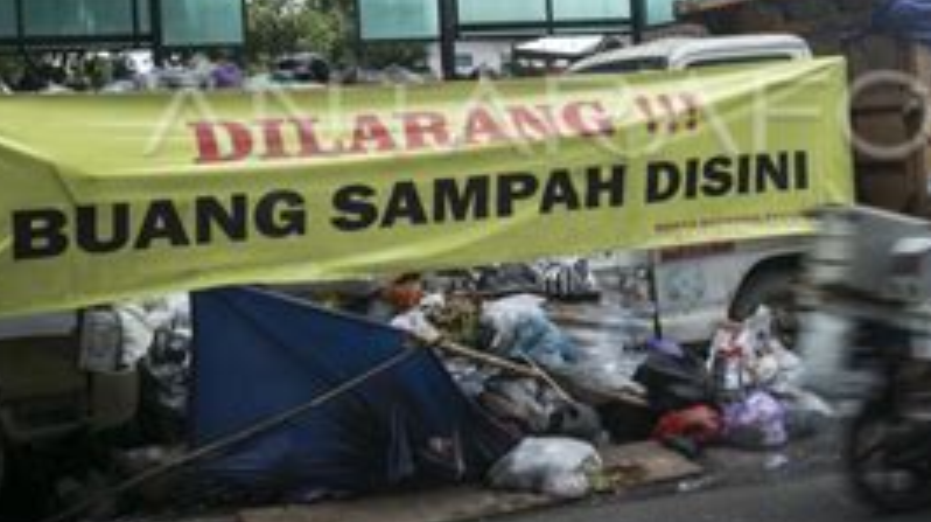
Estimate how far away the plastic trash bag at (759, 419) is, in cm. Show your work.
Opposite edges: (722, 419), (787, 419)
Real size ≈ 34.7 cm
Apparent size = 787 − 722 = 65 px
Focal length ≈ 1450 px
Depth = focal length × real size ÷ apparent size = 1450 × 34.7 ÷ 65 = 774.1 cm
